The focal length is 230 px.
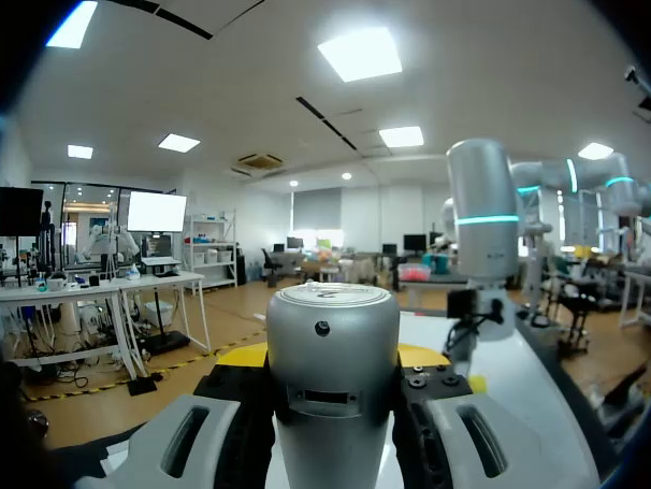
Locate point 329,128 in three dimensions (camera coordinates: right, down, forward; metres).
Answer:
(0.038, -1.652, 2.947)

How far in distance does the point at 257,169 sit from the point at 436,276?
4.181m

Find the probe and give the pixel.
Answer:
[332,321]

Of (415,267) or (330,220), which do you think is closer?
(415,267)

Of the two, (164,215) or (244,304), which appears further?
(244,304)

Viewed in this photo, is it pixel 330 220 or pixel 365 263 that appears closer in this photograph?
pixel 365 263

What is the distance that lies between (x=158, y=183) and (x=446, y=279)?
5.738m

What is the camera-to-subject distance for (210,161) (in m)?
3.833

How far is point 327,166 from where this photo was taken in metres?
4.408

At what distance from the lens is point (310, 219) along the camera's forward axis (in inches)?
223.22

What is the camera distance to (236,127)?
8.969ft

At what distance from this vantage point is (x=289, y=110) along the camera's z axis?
2.435 m

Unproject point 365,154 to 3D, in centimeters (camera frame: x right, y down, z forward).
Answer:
(72.1, -165.3, 388.8)

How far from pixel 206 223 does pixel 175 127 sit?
2.474 meters

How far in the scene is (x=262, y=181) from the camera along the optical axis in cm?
508.7

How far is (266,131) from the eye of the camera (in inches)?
116.28

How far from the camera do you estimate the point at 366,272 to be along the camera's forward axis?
375.0cm

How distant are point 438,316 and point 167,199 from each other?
2.297 meters
